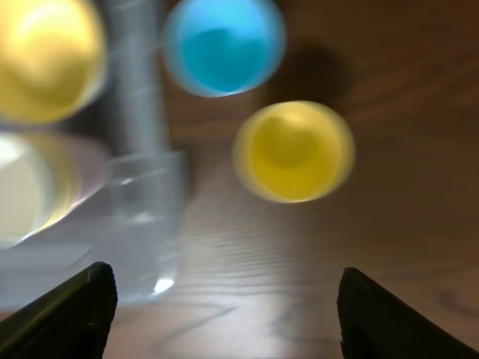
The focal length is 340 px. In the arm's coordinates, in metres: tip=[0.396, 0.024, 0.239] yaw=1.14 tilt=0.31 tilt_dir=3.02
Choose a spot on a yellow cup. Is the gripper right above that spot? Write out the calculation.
Yellow cup: pixel (294, 142)
Where the gripper would land: (247, 170)
Offset right in the picture: about 0.037 m
Offset up in the picture: about 0.032 m
Picture right, in the arm's axes = (cos(yaw), sin(yaw)) = (cos(1.14), sin(1.14)) = (0.418, 0.909)
Picture up, in the arm's axes = (-sin(yaw), cos(yaw)) = (-0.909, 0.418)
Move = offset right * picture right + offset up * picture up = 0.037 * (0.418, 0.909) + 0.032 * (-0.909, 0.418) = (-0.014, 0.047) m
Target = tip + move = (0.396, 0.024) + (-0.014, 0.047) = (0.382, 0.071) m
Distance to move = sqrt((-0.014)^2 + 0.047^2) = 0.049 m
Lined up (within 0.02 m)? 0.049 >= 0.02, so no
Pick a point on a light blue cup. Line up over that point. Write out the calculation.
Light blue cup: pixel (223, 33)
Where the gripper would land: (247, 170)
Offset right in the picture: about -0.018 m
Offset up in the picture: about 0.113 m
Picture right, in the arm's axes = (cos(yaw), sin(yaw)) = (cos(1.14), sin(1.14)) = (0.418, 0.909)
Picture up, in the arm's axes = (-sin(yaw), cos(yaw)) = (-0.909, 0.418)
Move = offset right * picture right + offset up * picture up = -0.018 * (0.418, 0.909) + 0.113 * (-0.909, 0.418) = (-0.110, 0.031) m
Target = tip + move = (0.396, 0.024) + (-0.110, 0.031) = (0.286, 0.055) m
Distance to move = sqrt((-0.110)^2 + 0.031^2) = 0.114 m
Lined up before the move (within 0.02 m)? 0.114 >= 0.02, so no
